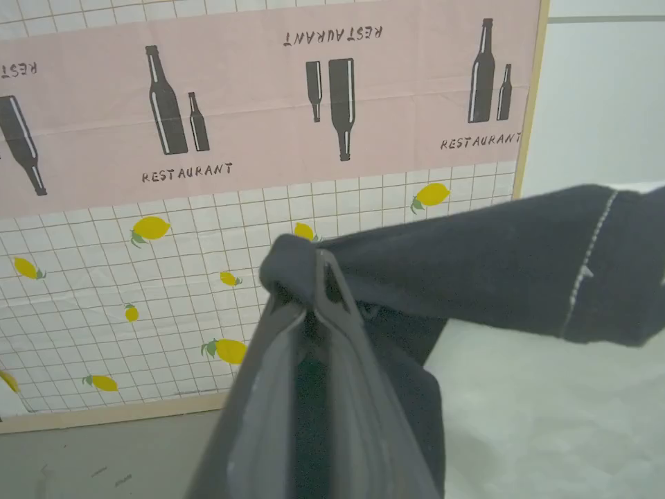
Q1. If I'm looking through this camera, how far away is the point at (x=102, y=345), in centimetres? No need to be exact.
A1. 76 cm

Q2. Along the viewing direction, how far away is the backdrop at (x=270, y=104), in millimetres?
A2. 607 mm

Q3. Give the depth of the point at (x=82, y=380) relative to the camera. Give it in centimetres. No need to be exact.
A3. 80 cm

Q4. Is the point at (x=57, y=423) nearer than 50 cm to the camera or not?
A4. no

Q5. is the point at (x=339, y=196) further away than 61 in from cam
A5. no

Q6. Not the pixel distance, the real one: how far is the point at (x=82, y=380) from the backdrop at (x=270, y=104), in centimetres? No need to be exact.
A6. 82 cm

